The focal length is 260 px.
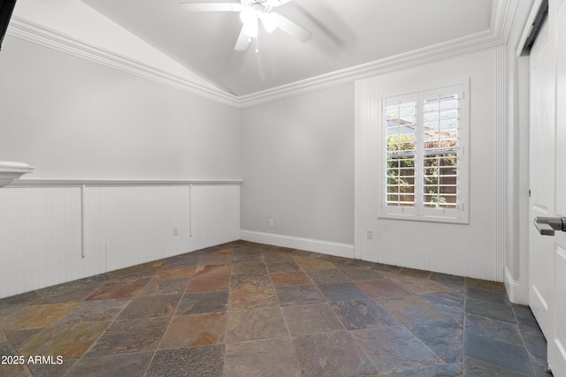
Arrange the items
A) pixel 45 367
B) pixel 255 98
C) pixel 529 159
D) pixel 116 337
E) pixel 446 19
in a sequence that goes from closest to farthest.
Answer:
pixel 45 367 < pixel 116 337 < pixel 529 159 < pixel 446 19 < pixel 255 98

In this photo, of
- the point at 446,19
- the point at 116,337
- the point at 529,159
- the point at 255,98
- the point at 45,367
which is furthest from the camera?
the point at 255,98

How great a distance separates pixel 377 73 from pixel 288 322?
2982 mm

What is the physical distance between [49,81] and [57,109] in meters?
0.27

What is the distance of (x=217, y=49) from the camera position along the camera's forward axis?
3.40 m

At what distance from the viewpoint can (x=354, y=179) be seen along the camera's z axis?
3488 mm

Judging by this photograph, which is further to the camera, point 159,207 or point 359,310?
point 159,207

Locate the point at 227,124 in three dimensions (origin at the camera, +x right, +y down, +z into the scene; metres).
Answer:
(-0.94, -1.08, 4.50)

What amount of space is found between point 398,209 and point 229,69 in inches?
118

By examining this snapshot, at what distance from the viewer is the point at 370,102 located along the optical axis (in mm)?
3332

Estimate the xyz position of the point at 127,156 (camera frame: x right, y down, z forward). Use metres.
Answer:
(-1.89, -0.39, 3.23)

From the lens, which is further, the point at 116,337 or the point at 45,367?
the point at 116,337

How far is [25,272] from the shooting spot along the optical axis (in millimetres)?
2447

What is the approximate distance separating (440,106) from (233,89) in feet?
9.96

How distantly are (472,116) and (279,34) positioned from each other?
7.43ft

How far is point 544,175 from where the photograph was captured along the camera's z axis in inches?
59.4

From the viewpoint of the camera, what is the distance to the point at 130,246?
10.6ft

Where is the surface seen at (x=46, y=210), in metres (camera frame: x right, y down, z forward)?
(-2.31, 0.22, 2.58)

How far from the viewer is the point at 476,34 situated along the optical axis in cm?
262

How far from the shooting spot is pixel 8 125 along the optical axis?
2.39 metres

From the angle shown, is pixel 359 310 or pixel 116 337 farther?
pixel 359 310

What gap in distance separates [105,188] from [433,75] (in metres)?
3.89

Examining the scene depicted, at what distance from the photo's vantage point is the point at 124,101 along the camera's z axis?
318cm
